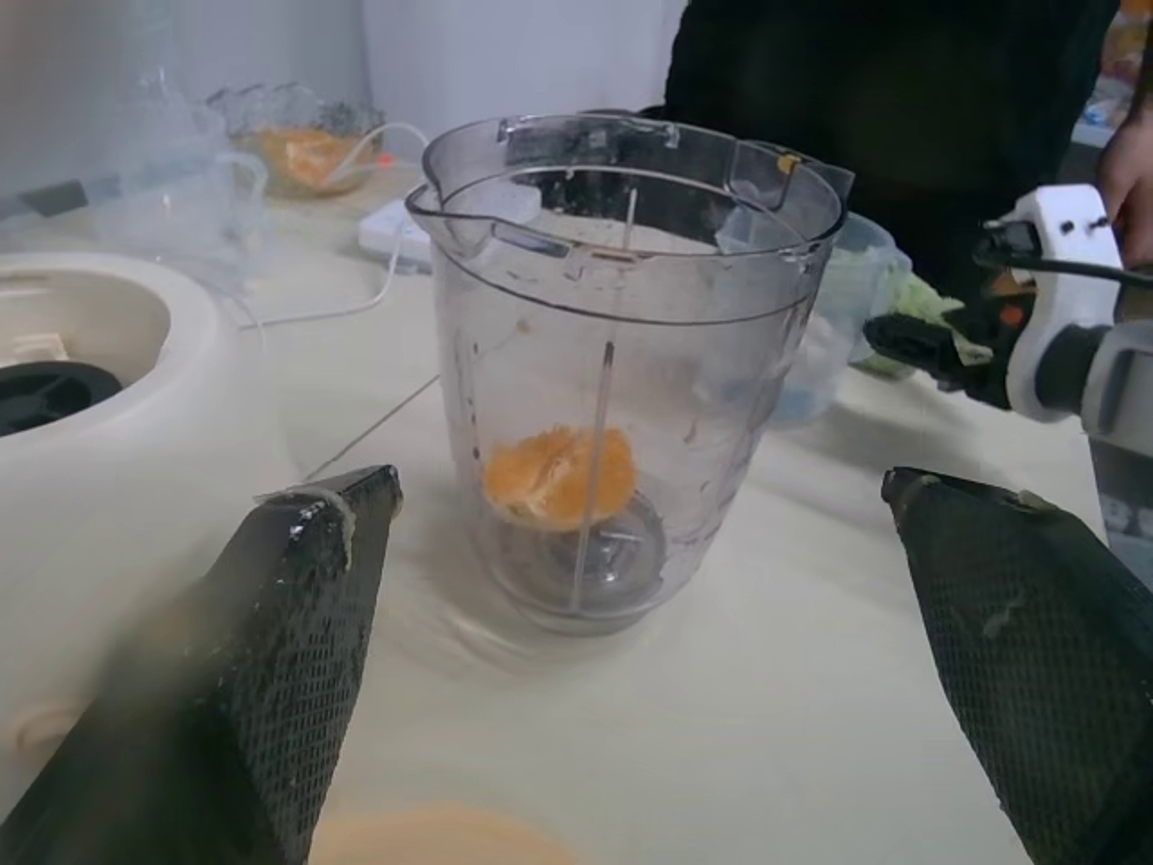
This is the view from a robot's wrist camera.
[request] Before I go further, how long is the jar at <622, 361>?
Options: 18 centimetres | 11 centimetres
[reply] 18 centimetres
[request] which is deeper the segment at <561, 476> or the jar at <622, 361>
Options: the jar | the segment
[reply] the segment
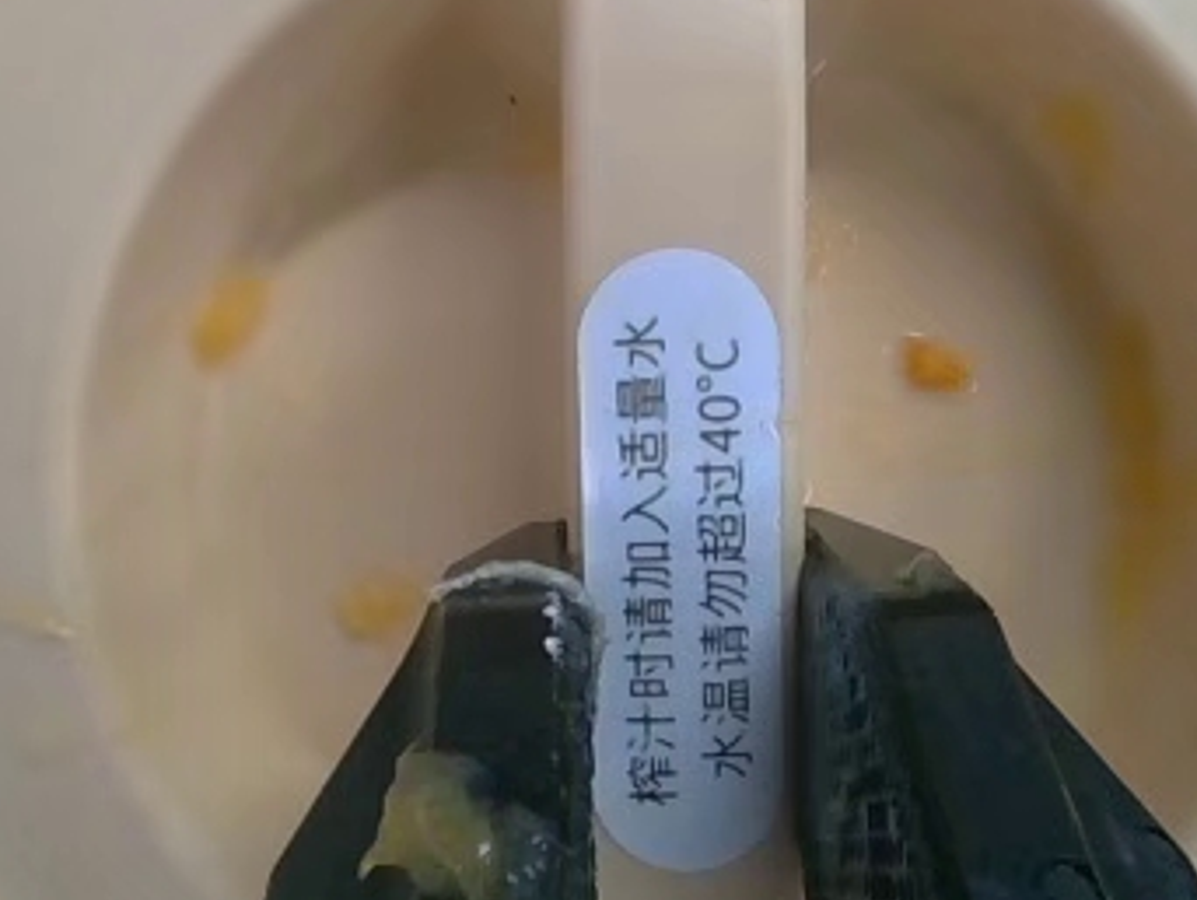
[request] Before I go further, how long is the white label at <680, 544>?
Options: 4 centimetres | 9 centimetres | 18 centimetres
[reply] 4 centimetres
